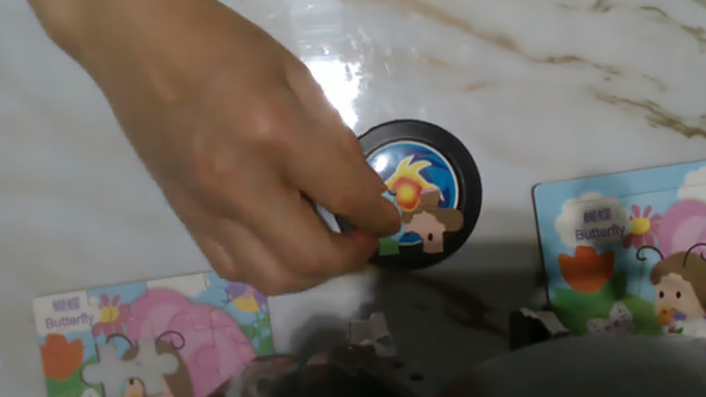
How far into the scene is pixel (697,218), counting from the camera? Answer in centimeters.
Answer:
About 32.6 cm.
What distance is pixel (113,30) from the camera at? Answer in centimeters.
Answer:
About 21.5 cm.
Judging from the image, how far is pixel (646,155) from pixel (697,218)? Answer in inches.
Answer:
About 1.6 in.
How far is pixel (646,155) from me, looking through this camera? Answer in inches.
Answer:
About 12.8 in.
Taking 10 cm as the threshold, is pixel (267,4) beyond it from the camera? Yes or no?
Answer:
Yes.
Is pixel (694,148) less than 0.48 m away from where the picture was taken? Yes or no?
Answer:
Yes.
